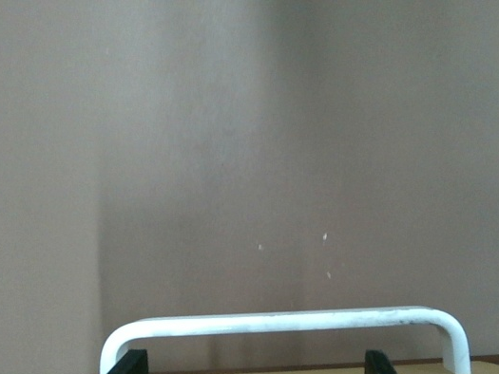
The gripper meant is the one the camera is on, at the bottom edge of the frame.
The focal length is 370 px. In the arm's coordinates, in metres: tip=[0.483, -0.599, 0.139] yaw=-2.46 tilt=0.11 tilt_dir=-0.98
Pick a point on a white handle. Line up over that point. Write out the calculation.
White handle: at (245, 323)
Going straight down, the gripper lands at: (266, 309)
Error right in the image ≈ -0.007 m
Error up in the image ≈ 0.016 m, after correcting for the viewing angle (in raw pixels, the point is below the landing spot)
Image right, in the arm's axes = (cos(yaw), sin(yaw)) = (cos(-2.46), sin(-2.46)) = (-0.777, -0.630)
Image up, in the arm's axes = (-sin(yaw), cos(yaw)) = (0.630, -0.777)
Move = error right * image right + error up * image up = -0.007 * (-0.777, -0.630) + 0.016 * (0.630, -0.777) = (0.016, -0.008) m
Goal = tip + move = (0.483, -0.599) + (0.016, -0.008) = (0.499, -0.607) m
Length of the move = sqrt(0.016^2 + (-0.008)^2) = 0.018 m
Lined up already (within 0.02 m)? 0.018 < 0.02, so yes
